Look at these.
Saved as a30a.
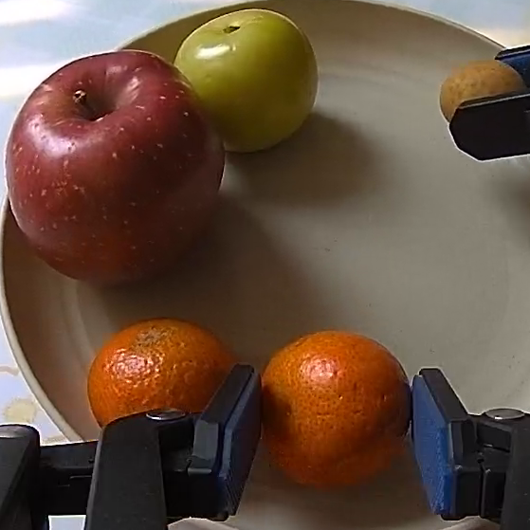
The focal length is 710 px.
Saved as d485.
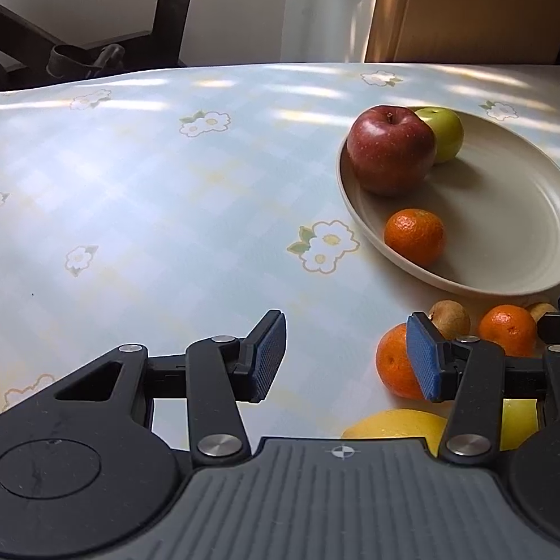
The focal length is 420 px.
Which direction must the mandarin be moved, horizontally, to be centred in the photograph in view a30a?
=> right
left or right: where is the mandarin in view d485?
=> right
